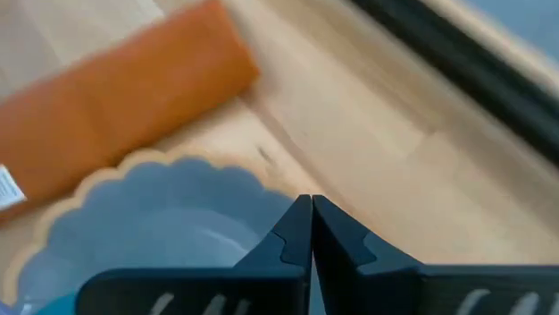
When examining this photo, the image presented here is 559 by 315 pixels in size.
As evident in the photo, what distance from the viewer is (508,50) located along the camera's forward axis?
170 millimetres

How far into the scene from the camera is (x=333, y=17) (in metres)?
0.210

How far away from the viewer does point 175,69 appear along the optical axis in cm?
20.3

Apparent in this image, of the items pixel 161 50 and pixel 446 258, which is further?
pixel 161 50

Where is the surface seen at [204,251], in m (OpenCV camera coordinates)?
(-0.049, 0.061, 0.191)

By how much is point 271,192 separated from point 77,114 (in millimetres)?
154

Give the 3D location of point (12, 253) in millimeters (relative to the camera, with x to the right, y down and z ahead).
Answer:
(-206, 74, 226)

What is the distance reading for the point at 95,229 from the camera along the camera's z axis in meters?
0.208

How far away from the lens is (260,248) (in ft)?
0.217

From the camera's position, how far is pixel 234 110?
0.212m

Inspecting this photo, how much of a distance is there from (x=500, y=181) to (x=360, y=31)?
0.132 metres

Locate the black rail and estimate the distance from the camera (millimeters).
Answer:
(460, 76), 177 millimeters

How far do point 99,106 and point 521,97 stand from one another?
0.901ft

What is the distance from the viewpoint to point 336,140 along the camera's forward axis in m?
0.192

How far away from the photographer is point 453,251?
6.49 inches

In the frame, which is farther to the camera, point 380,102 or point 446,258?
point 380,102

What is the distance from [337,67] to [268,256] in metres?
0.169

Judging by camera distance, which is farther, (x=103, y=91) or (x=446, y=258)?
(x=103, y=91)
